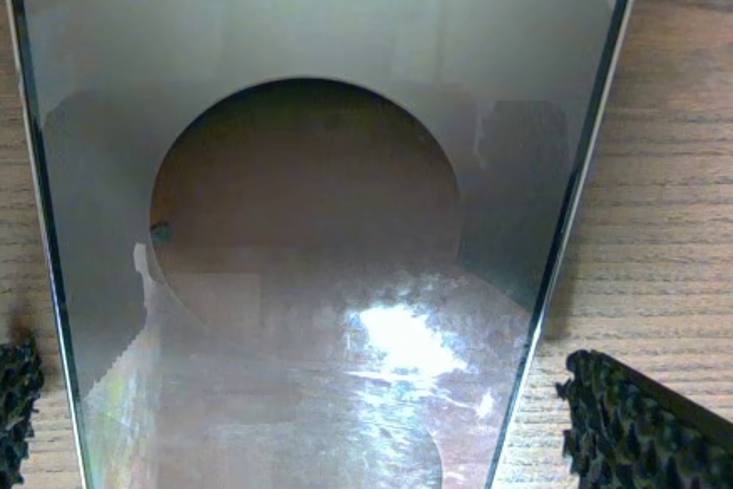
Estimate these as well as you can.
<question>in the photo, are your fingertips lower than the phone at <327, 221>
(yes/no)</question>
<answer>yes</answer>
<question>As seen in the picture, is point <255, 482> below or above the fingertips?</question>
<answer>below</answer>
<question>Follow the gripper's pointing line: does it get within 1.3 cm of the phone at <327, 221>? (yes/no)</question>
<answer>no</answer>
